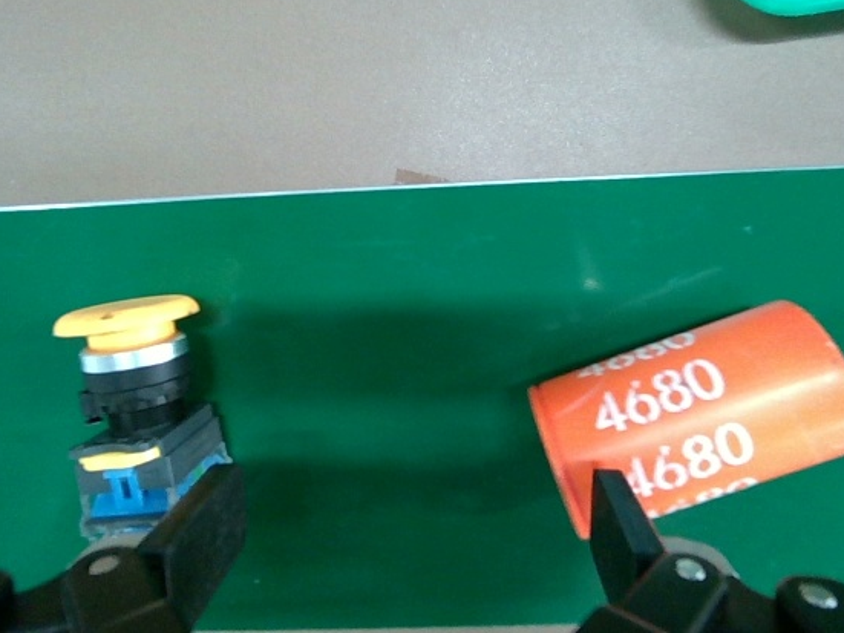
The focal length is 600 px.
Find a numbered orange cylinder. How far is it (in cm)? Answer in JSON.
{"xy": [696, 414], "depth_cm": 16.2}
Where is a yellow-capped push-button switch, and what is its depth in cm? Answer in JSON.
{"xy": [129, 413], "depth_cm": 17.3}
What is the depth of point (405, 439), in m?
0.196
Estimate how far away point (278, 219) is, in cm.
19.2
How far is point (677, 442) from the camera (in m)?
0.161
